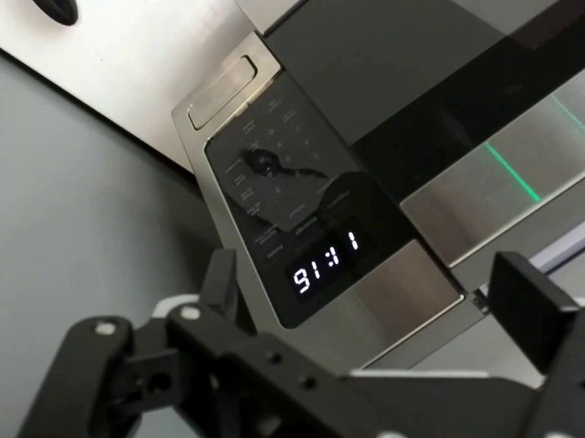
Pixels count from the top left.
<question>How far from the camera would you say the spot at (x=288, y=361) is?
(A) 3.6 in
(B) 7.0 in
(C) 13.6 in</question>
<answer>A</answer>
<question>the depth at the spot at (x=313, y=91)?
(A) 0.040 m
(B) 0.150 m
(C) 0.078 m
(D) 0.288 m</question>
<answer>D</answer>
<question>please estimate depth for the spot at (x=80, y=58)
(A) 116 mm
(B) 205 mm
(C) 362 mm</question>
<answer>C</answer>
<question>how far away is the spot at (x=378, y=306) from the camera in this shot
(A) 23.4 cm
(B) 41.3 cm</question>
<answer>A</answer>
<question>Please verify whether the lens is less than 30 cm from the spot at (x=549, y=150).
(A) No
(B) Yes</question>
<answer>B</answer>
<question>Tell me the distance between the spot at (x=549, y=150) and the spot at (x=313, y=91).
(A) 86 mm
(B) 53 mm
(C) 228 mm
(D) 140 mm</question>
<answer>D</answer>
